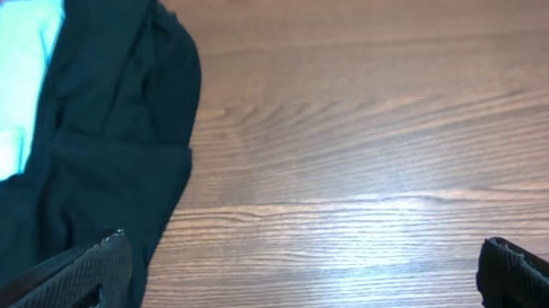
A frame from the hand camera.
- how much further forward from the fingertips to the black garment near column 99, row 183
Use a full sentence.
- The gripper's remaining advance to be level with the black garment near column 99, row 183 is 24.2 centimetres.
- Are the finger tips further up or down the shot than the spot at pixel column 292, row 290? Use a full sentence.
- In the shot, the finger tips appear further up.
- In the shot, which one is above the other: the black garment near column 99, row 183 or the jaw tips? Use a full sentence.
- The black garment near column 99, row 183 appears above the jaw tips in the shot.
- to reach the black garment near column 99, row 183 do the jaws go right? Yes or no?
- no
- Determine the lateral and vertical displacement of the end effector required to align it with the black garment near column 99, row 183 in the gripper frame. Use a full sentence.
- The gripper should go 21.6 centimetres to the left and 15.5 centimetres down.
